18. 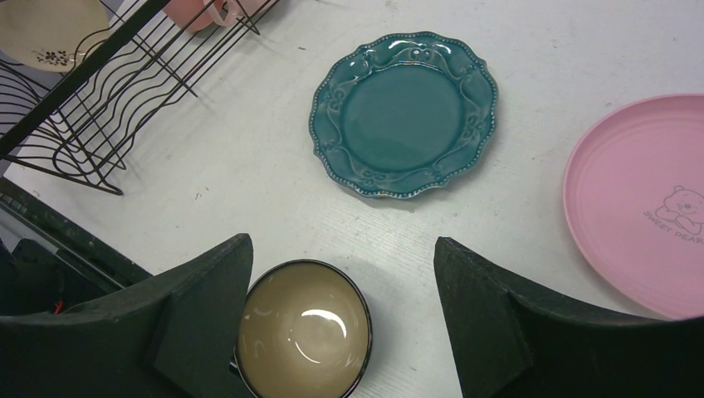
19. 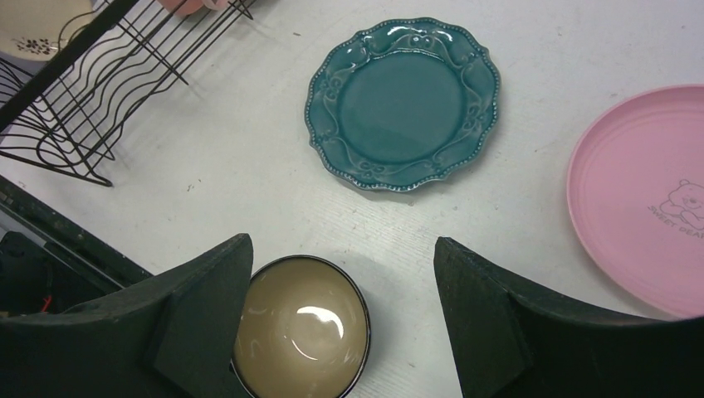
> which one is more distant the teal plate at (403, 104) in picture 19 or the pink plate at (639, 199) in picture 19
The teal plate.
